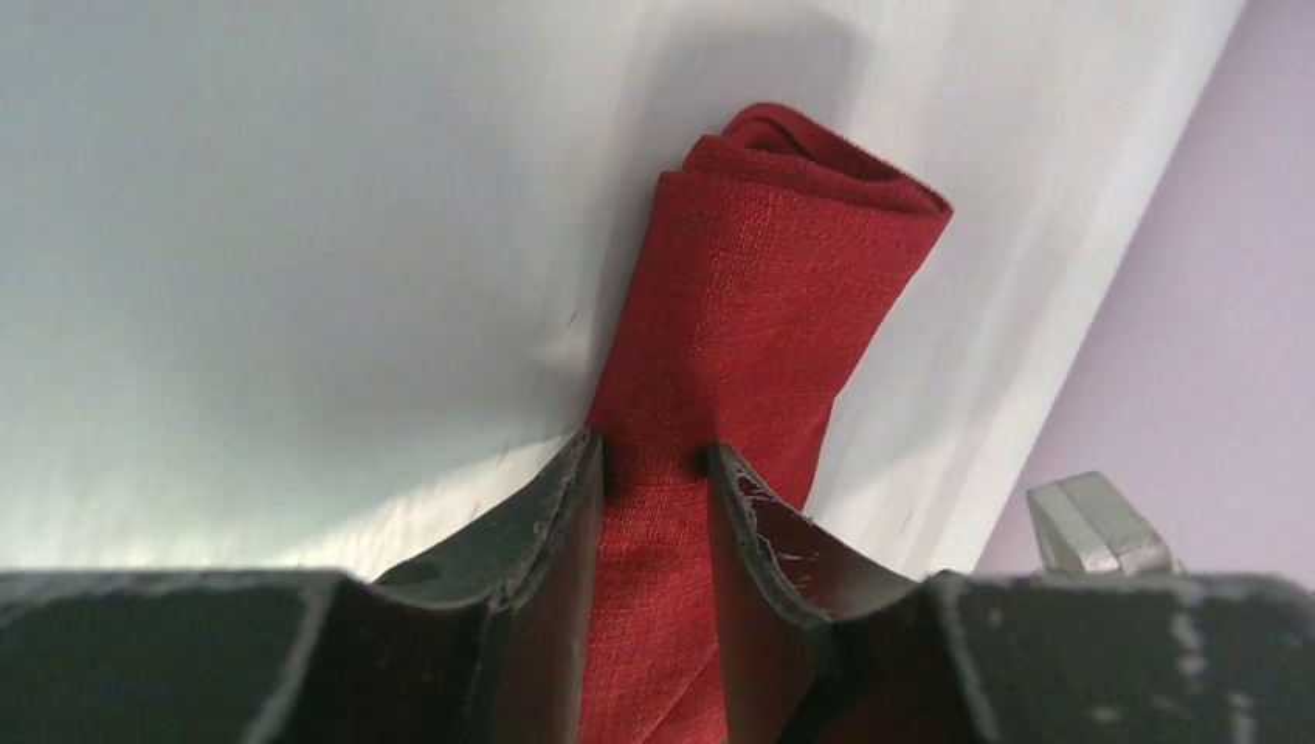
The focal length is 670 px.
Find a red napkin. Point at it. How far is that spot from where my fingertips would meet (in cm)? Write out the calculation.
Where the fingertips would meet: pixel (653, 455), depth ≈ 14.9 cm
Red napkin: pixel (796, 228), depth ≈ 13.0 cm
Ahead = object depth − fingertip depth = 13.0 − 14.9 = -1.9 cm
Right of the fingertips ≈ 2.8 cm
Down from the fingertips ≈ -4.6 cm
Distance = √(ahead² + right² + down²) = √((-1.9)² + 2.8² + (-4.6)²) = 5.7 cm
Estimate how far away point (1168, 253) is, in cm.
59.3
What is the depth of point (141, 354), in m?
0.085
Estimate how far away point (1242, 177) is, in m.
0.554
